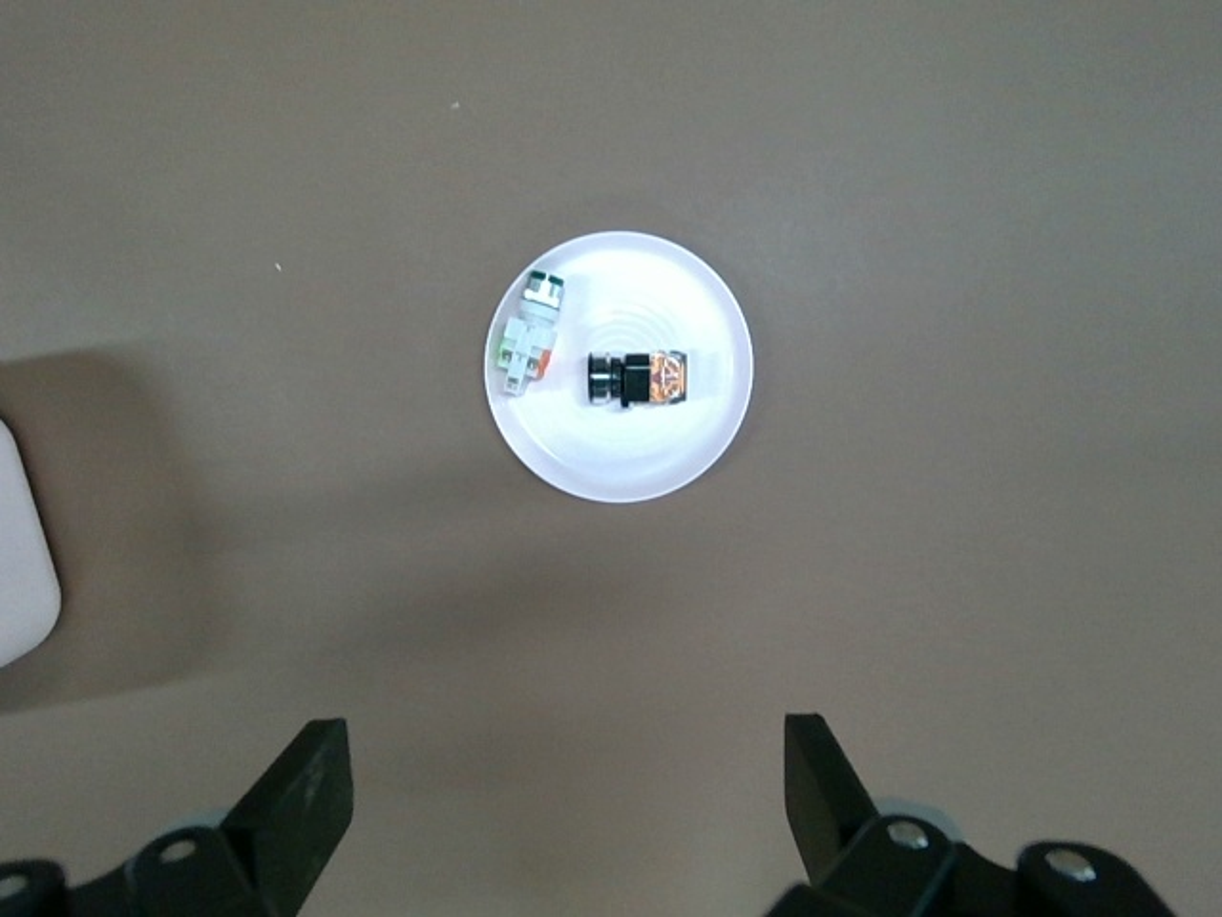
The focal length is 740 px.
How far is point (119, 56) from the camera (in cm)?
50.5
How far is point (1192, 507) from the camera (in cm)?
52.6
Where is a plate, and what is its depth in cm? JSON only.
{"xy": [642, 295], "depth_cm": 51.4}
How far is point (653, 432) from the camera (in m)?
0.528
